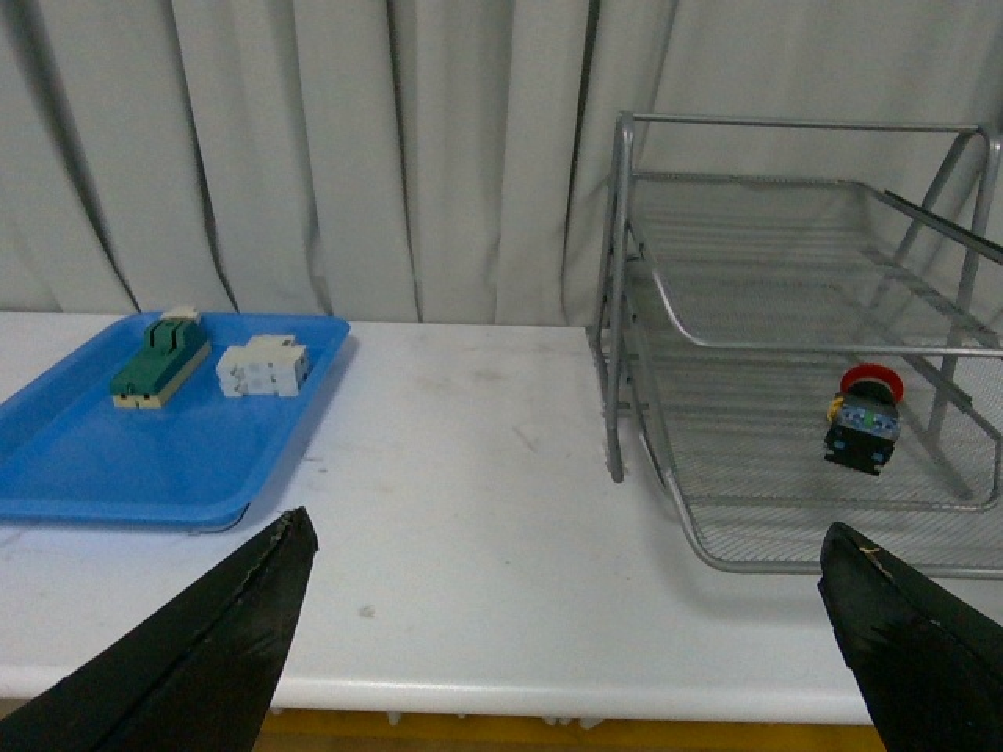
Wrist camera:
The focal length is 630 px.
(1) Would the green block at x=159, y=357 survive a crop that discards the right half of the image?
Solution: yes
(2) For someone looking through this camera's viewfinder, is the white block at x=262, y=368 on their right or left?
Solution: left
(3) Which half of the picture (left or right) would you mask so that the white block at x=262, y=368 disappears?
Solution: left
